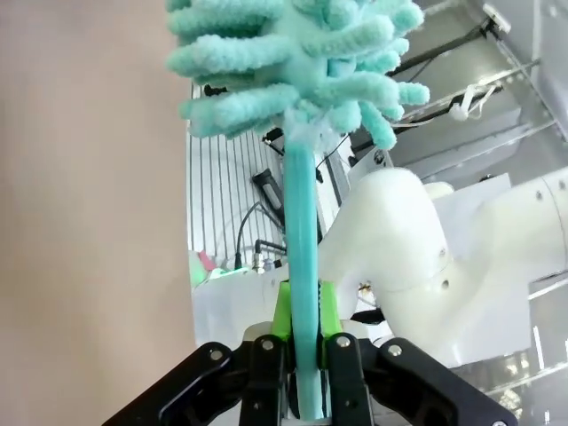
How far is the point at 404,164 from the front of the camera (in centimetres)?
287.6

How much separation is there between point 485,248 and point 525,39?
127.42 inches

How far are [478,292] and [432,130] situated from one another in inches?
112.70

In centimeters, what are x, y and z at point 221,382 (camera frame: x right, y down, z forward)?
(-2.2, 5.5, 9.7)

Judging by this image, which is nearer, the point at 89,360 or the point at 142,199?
the point at 89,360

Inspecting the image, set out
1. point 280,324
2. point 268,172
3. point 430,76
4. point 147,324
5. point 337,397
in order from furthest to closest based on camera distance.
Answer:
point 430,76
point 268,172
point 147,324
point 280,324
point 337,397

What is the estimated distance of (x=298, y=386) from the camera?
11.7 cm

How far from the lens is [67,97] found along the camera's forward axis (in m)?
0.270

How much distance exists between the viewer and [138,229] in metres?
0.311

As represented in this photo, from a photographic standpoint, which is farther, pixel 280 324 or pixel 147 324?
pixel 147 324

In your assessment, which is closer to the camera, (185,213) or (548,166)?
(185,213)

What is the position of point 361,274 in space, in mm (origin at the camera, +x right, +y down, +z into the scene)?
(94, 70, 388)

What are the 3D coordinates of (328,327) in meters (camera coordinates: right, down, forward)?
(0.016, 0.041, 0.116)

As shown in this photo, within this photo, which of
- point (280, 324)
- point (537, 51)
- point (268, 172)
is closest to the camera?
point (280, 324)

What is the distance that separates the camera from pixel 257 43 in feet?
0.271

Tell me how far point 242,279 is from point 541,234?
42.5 centimetres

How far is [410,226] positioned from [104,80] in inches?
16.08

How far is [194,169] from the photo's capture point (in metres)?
0.647

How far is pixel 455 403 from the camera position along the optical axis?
0.071 metres

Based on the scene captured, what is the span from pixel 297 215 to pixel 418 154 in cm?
304.3

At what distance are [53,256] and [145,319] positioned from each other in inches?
4.26

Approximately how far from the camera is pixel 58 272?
219 millimetres

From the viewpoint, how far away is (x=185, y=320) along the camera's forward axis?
0.322m
